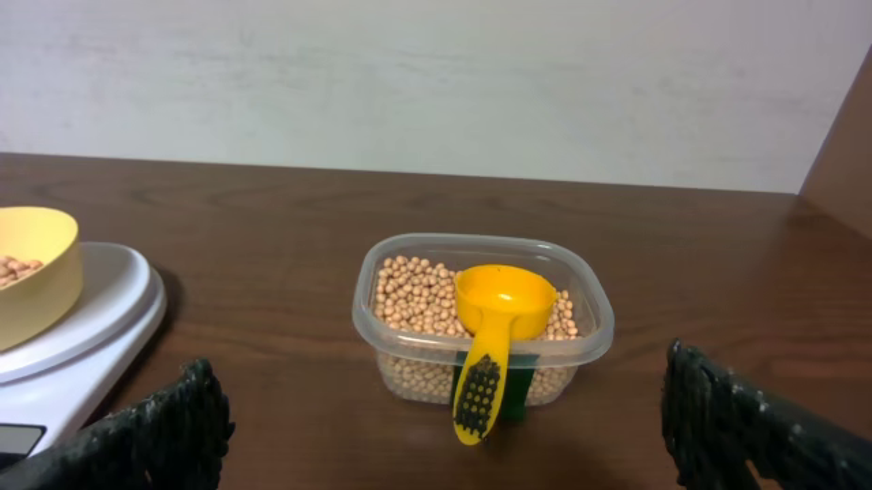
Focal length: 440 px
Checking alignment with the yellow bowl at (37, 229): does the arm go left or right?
left
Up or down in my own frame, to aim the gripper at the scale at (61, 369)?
down
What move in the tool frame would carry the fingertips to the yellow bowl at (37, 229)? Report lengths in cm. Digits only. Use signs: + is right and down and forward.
(-27.8, +4.8, +21.0)
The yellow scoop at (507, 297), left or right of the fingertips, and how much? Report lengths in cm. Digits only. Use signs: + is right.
+5.0
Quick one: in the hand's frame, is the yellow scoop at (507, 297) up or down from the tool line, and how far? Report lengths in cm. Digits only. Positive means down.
+8.8
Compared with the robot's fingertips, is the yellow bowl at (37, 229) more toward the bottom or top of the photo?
top
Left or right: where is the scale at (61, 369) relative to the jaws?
left
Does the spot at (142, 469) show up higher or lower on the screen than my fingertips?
lower
